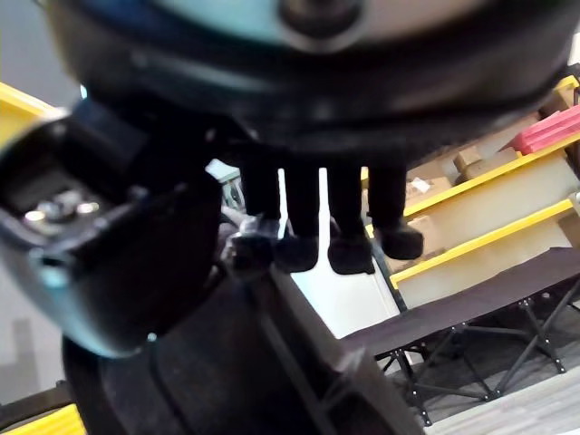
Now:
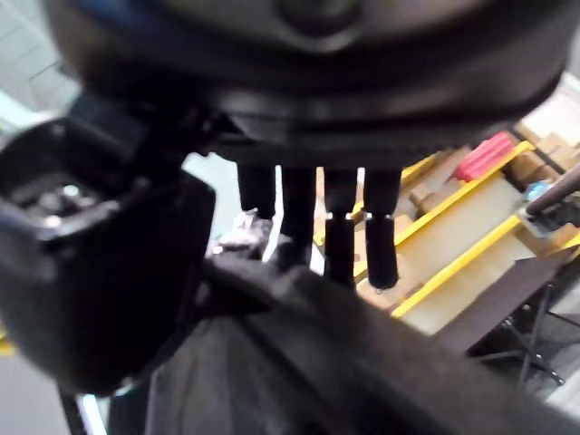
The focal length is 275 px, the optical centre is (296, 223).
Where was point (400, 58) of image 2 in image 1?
on the gripper
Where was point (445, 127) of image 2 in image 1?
on the gripper
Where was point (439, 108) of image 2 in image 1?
on the gripper
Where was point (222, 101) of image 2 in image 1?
on the gripper
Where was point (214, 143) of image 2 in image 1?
on the gripper
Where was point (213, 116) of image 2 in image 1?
on the gripper
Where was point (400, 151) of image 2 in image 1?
on the gripper
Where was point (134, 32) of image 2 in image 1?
on the gripper
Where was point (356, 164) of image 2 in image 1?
on the gripper
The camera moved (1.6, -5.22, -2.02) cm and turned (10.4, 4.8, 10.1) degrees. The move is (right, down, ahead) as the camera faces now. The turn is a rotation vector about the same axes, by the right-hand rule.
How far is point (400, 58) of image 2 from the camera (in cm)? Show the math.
Match in image 1: it moves with the camera, so can't triangulate
Depth by eye ≈ 4.6 cm
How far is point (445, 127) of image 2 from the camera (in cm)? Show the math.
Match in image 1: it moves with the camera, so can't triangulate
Depth by eye ≈ 5.7 cm
